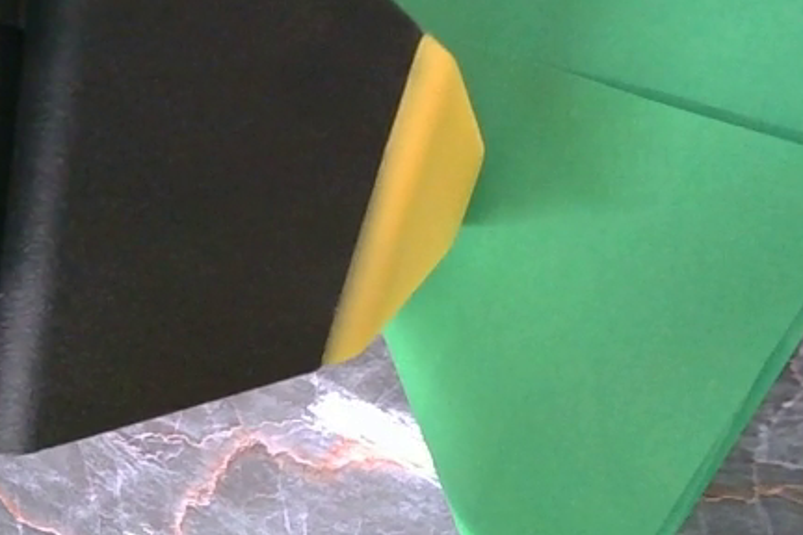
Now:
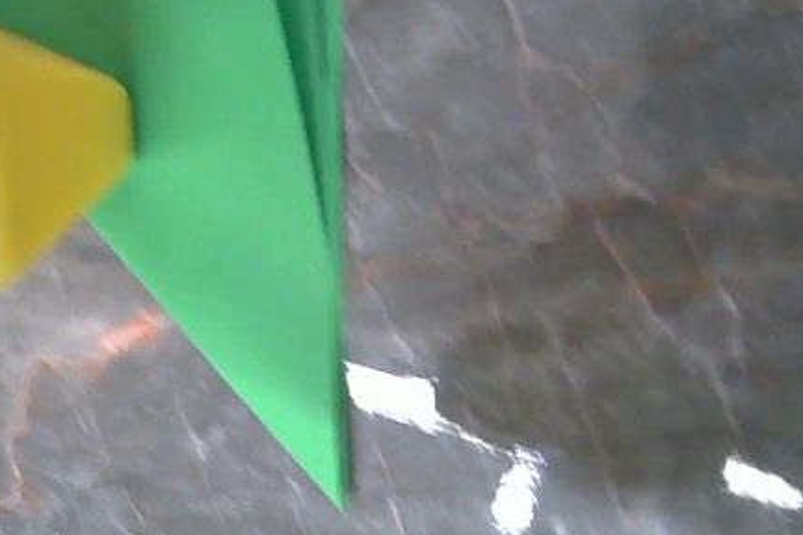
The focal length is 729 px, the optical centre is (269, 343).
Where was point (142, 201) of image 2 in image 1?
[466, 322]
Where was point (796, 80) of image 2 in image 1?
out of view
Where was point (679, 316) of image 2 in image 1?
out of view
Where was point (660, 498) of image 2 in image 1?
out of view
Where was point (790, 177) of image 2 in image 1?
out of view
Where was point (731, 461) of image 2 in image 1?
out of view
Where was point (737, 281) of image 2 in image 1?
out of view
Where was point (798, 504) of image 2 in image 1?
out of view
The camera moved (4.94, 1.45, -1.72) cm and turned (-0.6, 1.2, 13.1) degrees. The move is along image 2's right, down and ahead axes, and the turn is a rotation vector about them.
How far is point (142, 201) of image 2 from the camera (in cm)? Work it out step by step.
In image 1: (466, 322)
Lens distortion: small
With the camera's turn undone = (466, 322) rotated by (0.6, -1.2, -13.1) degrees = (439, 272)
Shift in x = 439 - 142 = 297 px
Pixels from centre = 439 - 269 = 170 px
Depth = (focal length * move right - pixels from centre * move ahead) / shift = (729 * 4.94 - 170 * (-1.72)) / 297 = (3601.26 - (-292.4)) / 297 = 3893.66 / 297 = 13.1 cm
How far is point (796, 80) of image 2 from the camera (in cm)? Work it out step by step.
In image 1: out of view, so can't triangulate
Depth: about 7.9 cm
